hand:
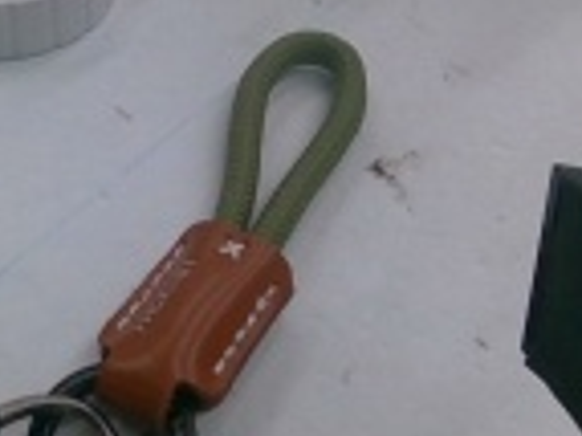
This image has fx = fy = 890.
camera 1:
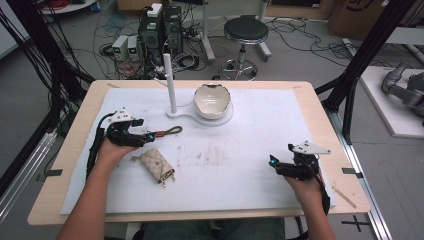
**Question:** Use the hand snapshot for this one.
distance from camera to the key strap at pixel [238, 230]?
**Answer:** It's about 16.6cm away.

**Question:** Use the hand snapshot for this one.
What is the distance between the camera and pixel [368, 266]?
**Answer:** The camera is 18.0cm from pixel [368, 266].

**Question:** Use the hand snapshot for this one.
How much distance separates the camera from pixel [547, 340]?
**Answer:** That's 10.8cm.

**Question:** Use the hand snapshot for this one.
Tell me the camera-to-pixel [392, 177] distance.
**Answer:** Around 19.6cm.

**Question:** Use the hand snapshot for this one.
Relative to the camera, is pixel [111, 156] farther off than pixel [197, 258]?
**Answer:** yes

